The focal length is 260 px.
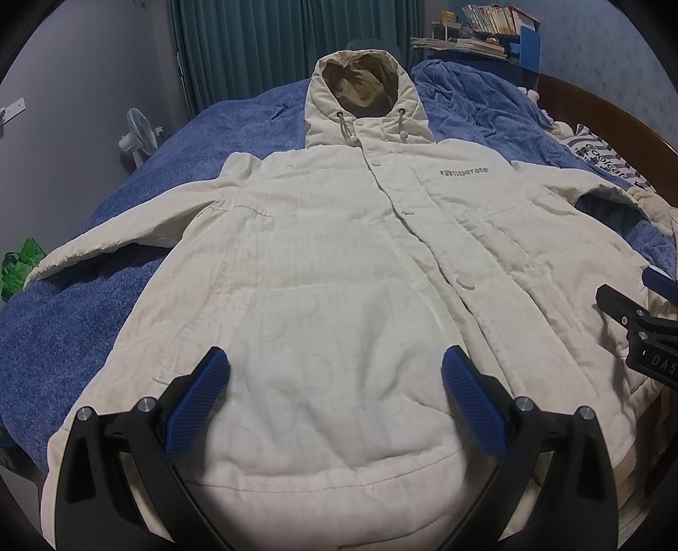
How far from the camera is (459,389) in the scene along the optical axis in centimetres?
9.0

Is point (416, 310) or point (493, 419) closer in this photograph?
point (493, 419)

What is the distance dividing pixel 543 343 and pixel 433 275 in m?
0.09

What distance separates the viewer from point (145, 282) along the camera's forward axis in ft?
0.77

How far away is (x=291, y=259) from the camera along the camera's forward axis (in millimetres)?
197

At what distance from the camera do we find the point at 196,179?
457 millimetres

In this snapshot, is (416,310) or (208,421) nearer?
(208,421)

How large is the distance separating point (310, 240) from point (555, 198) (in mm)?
365

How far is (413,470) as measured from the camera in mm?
80

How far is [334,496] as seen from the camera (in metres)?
0.07

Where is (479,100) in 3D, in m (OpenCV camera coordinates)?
(0.551, -0.685, 0.724)

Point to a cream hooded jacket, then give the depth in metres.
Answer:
(322,263), 0.191 metres

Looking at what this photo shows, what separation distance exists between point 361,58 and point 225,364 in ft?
2.16

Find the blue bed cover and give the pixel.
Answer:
(106, 305)

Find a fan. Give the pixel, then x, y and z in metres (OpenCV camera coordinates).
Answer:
(138,136), at (-1.355, -0.967, 1.201)

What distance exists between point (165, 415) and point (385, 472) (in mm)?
82

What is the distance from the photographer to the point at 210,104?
6.174 feet

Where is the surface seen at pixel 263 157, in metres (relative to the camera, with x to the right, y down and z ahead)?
(-0.151, -0.249, 0.488)

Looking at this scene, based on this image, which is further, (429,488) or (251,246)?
(251,246)

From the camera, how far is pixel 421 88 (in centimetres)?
82.7
